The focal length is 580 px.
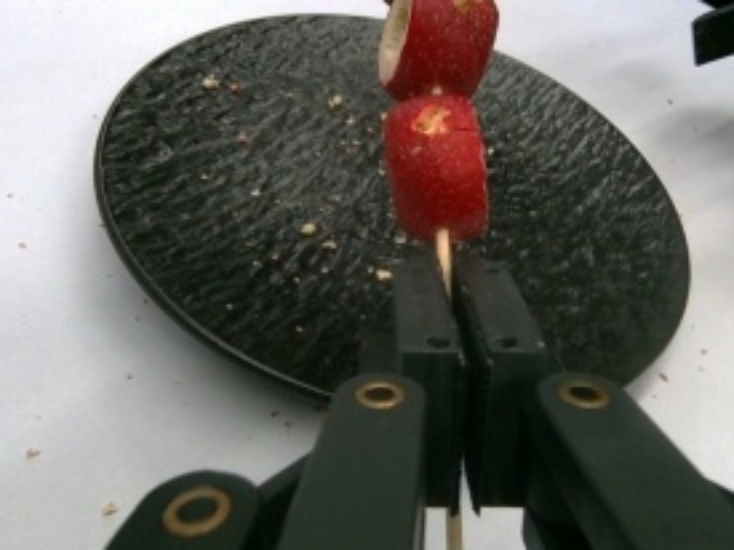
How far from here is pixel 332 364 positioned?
149mm

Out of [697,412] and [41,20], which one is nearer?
[697,412]

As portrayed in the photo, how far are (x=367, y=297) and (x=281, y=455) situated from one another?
0.05 metres

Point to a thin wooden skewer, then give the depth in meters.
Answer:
(441, 260), 0.109 meters

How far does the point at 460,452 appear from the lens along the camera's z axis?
84 mm

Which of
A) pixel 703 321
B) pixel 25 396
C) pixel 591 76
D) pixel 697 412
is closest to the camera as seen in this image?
pixel 25 396

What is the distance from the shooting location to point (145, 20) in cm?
27.7

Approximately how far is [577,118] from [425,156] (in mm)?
180

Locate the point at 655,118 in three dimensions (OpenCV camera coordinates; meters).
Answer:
(0.159, -0.086, 0.313)

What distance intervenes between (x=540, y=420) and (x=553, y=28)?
36.0 centimetres

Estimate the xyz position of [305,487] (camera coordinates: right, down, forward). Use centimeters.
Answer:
(-0.6, 2.1, 5.7)

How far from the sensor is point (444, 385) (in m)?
0.08

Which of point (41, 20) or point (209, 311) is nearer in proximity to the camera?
point (209, 311)

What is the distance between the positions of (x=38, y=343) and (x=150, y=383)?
0.107ft

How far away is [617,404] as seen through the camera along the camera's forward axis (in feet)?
0.22

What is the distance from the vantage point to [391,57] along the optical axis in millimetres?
123

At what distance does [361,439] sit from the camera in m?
0.06

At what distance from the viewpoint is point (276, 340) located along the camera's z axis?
15.1cm
